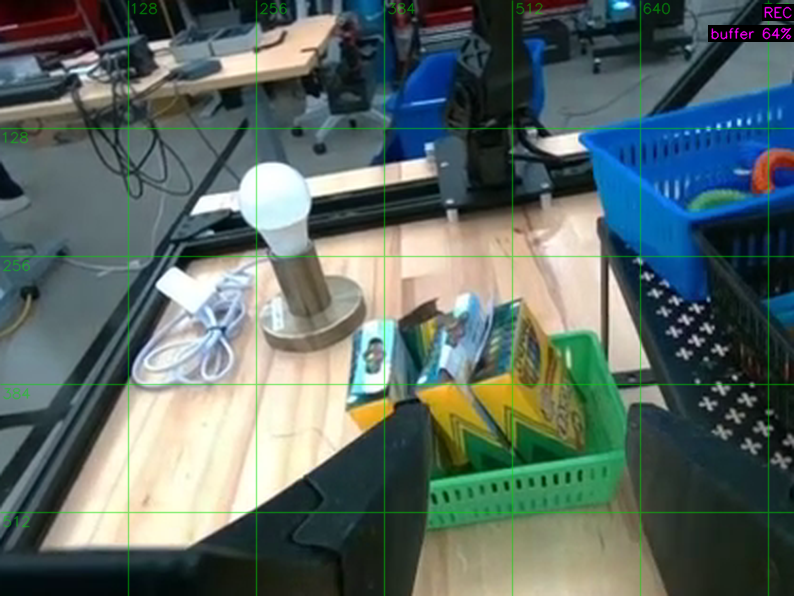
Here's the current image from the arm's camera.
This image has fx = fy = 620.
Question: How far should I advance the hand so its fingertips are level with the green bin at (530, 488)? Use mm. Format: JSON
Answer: {"estimate_mm": 211}

